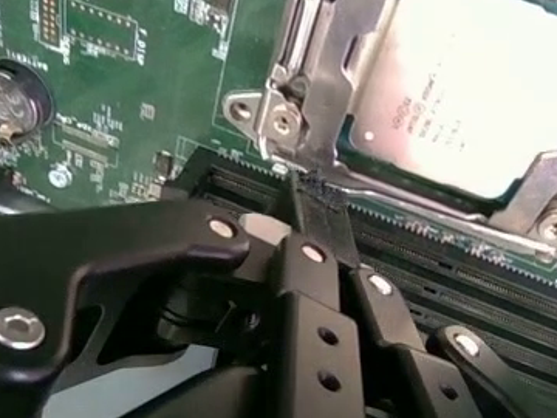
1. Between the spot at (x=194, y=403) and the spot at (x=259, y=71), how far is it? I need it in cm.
9
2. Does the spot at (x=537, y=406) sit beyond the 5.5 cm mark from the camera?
Yep
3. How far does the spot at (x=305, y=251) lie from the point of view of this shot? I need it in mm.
124
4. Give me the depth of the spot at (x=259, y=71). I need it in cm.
15
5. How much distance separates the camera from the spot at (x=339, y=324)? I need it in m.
0.10
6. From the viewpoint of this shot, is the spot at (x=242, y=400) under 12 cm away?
Yep
